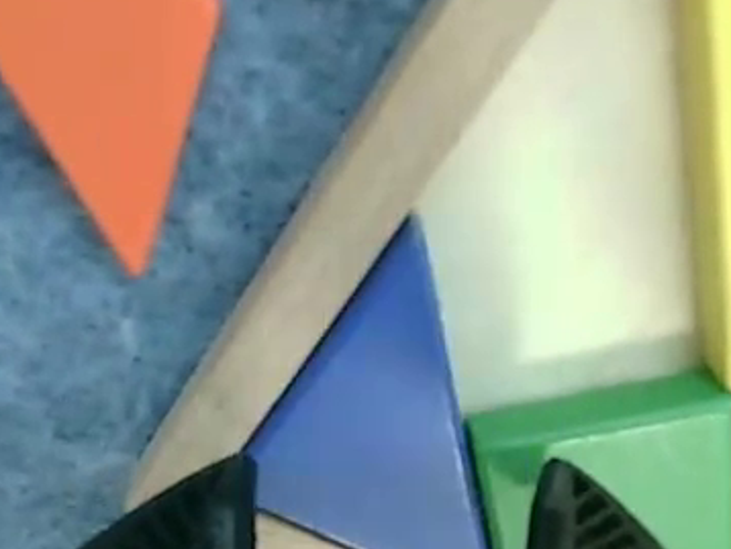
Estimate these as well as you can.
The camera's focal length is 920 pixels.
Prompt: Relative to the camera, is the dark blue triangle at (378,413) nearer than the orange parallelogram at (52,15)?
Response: nope

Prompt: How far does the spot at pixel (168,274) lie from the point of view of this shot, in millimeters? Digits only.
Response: 119

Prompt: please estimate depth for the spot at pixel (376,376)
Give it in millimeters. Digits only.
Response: 117

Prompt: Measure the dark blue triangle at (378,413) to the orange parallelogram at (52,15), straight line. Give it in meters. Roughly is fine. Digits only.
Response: 0.06

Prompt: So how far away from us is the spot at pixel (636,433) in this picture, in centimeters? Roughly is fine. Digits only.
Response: 12

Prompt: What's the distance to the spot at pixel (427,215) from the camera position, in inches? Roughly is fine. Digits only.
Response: 4

